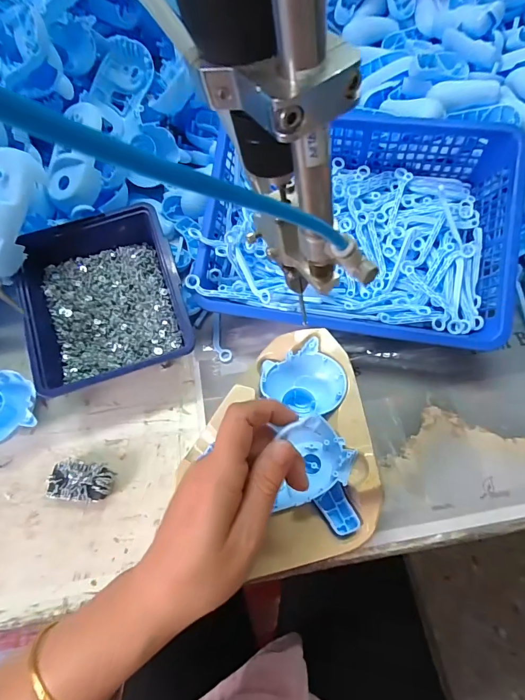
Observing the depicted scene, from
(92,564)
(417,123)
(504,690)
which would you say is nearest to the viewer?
(92,564)

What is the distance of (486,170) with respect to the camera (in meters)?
0.39

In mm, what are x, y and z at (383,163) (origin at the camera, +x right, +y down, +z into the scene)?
(131, -202, 409)

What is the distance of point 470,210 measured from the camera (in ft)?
1.26

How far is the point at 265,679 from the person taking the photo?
32.8cm

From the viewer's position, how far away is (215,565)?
7.88 inches

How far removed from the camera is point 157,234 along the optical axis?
37.1 centimetres

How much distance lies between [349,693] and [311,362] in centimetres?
33.9

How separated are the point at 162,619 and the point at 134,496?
15.5 cm

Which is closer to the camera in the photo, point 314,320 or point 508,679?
point 314,320

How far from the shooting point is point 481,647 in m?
0.84

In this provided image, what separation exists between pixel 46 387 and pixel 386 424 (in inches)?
12.17

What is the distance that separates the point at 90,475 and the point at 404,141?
438 millimetres

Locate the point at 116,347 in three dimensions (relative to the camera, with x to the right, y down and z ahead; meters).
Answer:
(-0.145, -0.003, 0.375)

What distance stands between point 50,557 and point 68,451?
89mm

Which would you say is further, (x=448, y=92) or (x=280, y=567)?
(x=448, y=92)

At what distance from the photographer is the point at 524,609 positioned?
86.5cm

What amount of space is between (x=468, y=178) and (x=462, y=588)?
0.93 meters

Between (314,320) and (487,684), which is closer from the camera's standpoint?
(314,320)

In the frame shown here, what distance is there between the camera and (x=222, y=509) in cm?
20.6

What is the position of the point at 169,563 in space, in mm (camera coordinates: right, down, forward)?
(-51, 117, 208)

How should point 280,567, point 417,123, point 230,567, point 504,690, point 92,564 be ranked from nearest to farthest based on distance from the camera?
1. point 230,567
2. point 280,567
3. point 92,564
4. point 417,123
5. point 504,690

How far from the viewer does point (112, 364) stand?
1.207 ft
